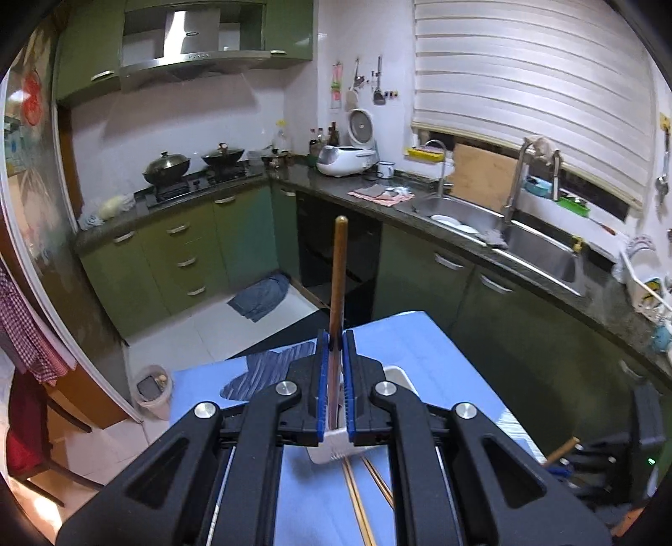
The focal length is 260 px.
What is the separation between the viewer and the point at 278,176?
1.472 meters

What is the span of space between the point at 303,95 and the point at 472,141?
1281 mm

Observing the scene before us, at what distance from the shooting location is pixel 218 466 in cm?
5.4

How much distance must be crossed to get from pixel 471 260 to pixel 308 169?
49.25 inches

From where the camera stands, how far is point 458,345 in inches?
35.82

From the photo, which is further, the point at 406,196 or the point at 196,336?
the point at 196,336

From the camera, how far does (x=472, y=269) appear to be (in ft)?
2.494

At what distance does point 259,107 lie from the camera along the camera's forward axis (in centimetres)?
169.1

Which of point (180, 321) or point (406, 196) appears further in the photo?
point (180, 321)

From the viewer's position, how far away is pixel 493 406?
38.7 centimetres

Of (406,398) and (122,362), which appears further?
(122,362)

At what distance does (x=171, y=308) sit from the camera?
1433 millimetres

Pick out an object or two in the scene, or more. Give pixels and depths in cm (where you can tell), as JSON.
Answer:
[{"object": "dark brown chopstick", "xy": [338, 269]}, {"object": "blue tablecloth", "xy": [441, 349], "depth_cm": 52.2}, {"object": "white utensil holder", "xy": [401, 376], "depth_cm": 30.2}]

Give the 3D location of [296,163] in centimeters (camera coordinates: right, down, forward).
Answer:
(-27.8, -83.4, 179.7)

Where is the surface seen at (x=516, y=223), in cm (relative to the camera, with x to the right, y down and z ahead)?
(83.0, -23.3, 94.3)

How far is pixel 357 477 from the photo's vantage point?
1.008 ft

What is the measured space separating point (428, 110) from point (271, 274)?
1575 mm

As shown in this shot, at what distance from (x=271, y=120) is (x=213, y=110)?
1.690 ft
